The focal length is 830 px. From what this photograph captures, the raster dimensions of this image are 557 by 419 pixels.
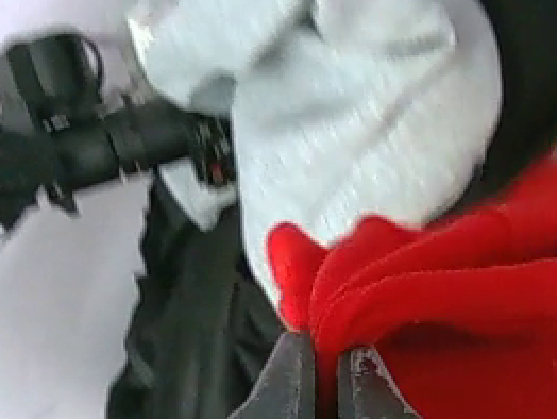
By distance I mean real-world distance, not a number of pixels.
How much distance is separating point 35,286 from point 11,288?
22 millimetres

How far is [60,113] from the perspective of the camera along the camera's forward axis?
62.3cm

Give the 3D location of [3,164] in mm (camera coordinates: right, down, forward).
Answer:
(-188, -31, 588)

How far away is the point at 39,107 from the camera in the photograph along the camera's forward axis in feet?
2.02

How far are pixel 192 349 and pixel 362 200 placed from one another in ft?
0.76

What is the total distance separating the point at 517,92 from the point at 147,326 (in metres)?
0.42

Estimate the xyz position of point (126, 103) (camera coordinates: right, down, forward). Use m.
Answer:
(-0.113, -0.081, 0.644)

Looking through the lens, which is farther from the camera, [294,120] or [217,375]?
[217,375]

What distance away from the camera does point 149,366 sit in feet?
2.34

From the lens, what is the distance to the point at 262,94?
505mm

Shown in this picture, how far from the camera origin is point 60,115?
62.5 centimetres

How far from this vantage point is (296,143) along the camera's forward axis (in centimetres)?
49.8

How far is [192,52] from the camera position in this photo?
0.53 m

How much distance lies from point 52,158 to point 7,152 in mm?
31

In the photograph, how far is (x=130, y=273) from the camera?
88.4 cm

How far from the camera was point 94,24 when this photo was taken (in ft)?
2.73

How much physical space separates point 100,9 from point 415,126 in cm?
48.4

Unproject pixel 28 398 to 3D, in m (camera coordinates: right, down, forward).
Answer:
(-0.245, 0.185, 0.832)

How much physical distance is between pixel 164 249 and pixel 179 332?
0.560ft
